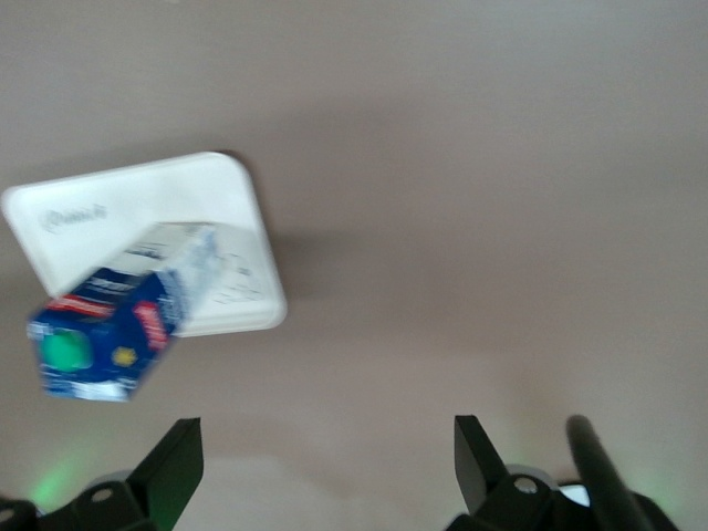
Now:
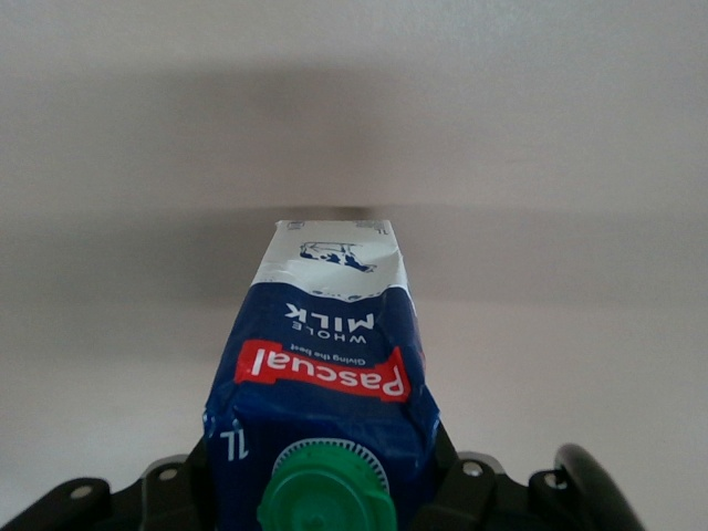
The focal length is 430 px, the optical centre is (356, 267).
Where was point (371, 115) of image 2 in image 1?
[663, 90]
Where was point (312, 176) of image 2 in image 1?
[609, 146]
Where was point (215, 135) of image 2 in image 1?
[535, 127]
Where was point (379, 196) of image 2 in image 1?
[664, 153]
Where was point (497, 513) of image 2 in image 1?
on the gripper
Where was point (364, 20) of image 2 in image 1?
[665, 20]
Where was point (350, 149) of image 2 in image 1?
[643, 120]
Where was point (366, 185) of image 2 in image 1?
[654, 146]
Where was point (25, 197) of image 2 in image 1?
[382, 197]
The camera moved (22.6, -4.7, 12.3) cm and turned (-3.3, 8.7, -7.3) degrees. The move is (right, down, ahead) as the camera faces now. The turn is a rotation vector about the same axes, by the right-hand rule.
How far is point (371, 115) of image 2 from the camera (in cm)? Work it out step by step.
Match in image 1: (663, 90)
Lens distortion: small
Without the rotation = (663, 90) rotated by (3.3, -8.7, 7.3) degrees = (598, 112)
Parallax in x = 598 - 371 = 227 px
Pixels from centre = 598 - 356 = 242 px
Depth = (focal length * move right - pixels from centre * move ahead) / parallax = (430 * 22.6 - 242 * 12.3) / 227 = (9718 - 2976.6) / 227 = 6741.4 / 227 = 29.7 cm
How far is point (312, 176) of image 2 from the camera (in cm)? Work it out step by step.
Match in image 1: (609, 146)
Lens distortion: small
Without the rotation = (609, 146) rotated by (3.3, -8.7, 7.3) degrees = (544, 156)
Parallax in x = 544 - 312 = 232 px
Pixels from centre = 544 - 356 = 188 px
Depth = (focal length * move right - pixels from centre * move ahead) / parallax = (430 * 22.6 - 188 * 12.3) / 232 = (9718 - 2312.4) / 232 = 7405.6 / 232 = 31.9 cm
